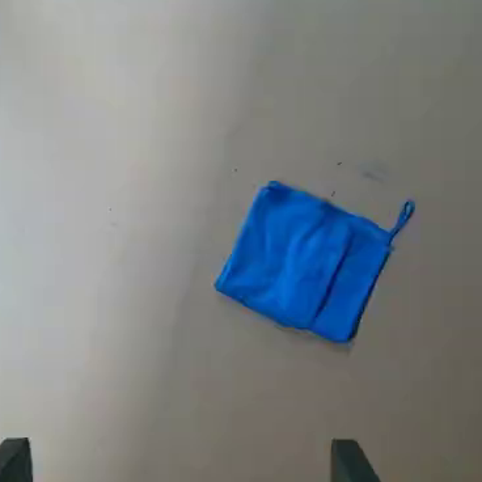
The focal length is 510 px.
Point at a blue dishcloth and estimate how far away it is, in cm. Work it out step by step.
Position in the image: (305, 263)
Edges: (248, 216), (376, 276)
Size in the image = sqrt((376 - 248)**2 + (276 - 216)**2) = 141 px
Actual size ~ 16.8 cm
Depth = focal length * actual size / size in the image = 510 * 16.8 / 141 = 60.8 cm
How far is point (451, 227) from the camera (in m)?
0.598
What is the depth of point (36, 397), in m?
0.630
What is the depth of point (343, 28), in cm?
58.3
